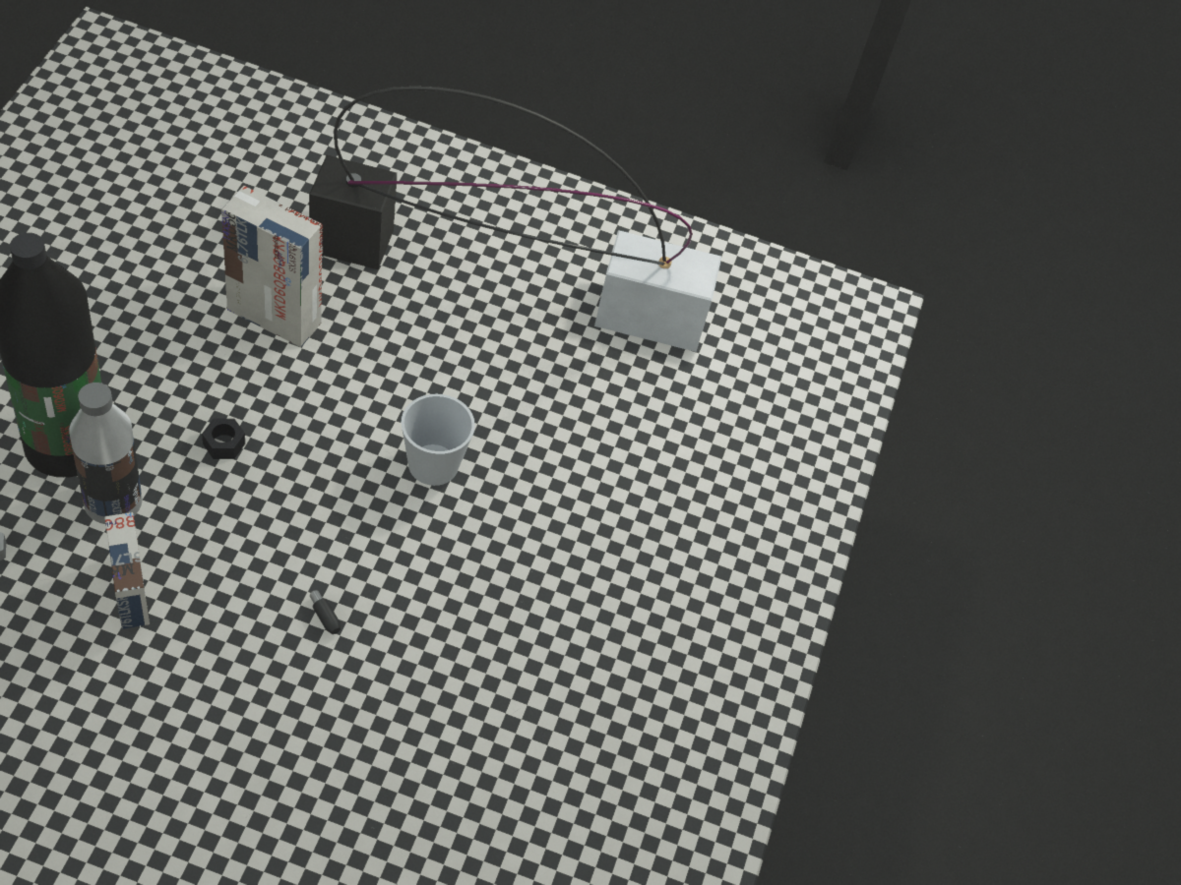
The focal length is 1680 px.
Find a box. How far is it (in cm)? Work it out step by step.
Location: (127, 570)
Edge pixels: (118, 514), (135, 626)
Size in pixels = sqrt((135 - 118)**2 + (626 - 514)**2) = 113 px
Real size ~ 11.0 cm
Depth = focal length * real size / size in pixels = 1680 * 11.0 / 113 = 163.5 cm
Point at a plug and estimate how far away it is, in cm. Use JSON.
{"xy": [325, 613], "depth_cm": 166.6}
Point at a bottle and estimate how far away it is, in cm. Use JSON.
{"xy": [45, 352], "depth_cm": 156.3}
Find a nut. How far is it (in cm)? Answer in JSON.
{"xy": [220, 430], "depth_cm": 178.0}
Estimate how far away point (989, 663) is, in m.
2.480
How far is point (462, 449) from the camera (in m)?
1.736
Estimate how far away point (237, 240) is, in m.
1.776
